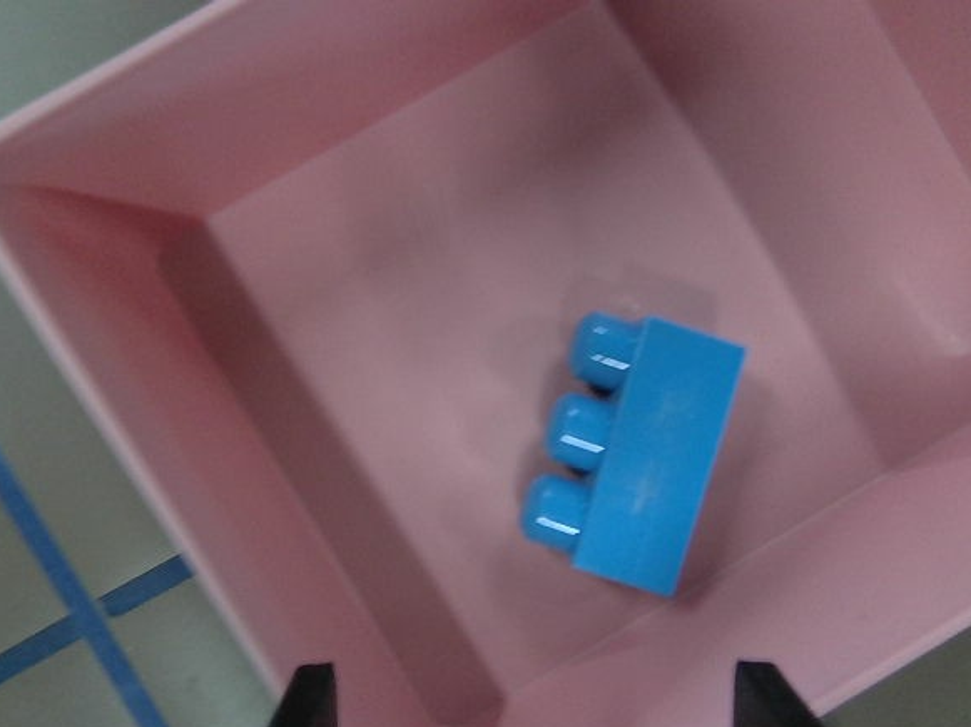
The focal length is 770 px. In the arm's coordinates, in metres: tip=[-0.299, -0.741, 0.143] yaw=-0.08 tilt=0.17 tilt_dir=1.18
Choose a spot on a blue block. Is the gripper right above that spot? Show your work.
Blue block: at (640, 443)
Going straight down, the gripper lands at: (497, 567)
Error right in the image ≈ 0.049 m
Error up in the image ≈ 0.047 m
Image right, in the arm's axes = (cos(yaw), sin(yaw)) = (cos(-0.08), sin(-0.08)) = (0.997, -0.080)
Image up, in the arm's axes = (-sin(yaw), cos(yaw)) = (0.080, 0.997)
Move = error right × image right + error up × image up = 0.049 × (0.997, -0.080) + 0.047 × (0.080, 0.997) = (0.053, 0.043) m
Goal = tip + move = (-0.299, -0.741) + (0.053, 0.043) = (-0.246, -0.698) m
Length of the move = √(0.053² + 0.043²) = 0.068 m
Lined up (within 0.02 m)? 0.068 ≥ 0.02, so no
